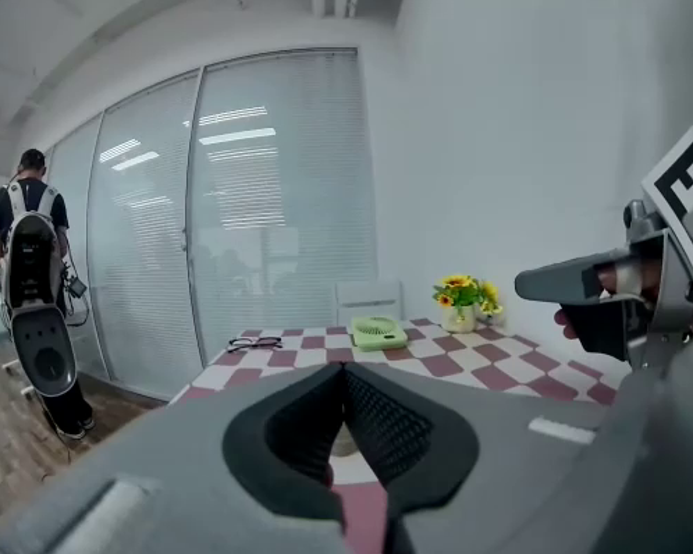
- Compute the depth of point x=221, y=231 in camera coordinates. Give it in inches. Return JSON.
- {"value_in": 41.4}
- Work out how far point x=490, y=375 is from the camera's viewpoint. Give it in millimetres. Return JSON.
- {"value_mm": 343}
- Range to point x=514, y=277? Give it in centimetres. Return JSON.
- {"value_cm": 49.8}
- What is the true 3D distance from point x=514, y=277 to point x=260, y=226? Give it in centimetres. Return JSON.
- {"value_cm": 112.4}
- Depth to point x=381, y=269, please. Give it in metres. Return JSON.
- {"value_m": 1.101}
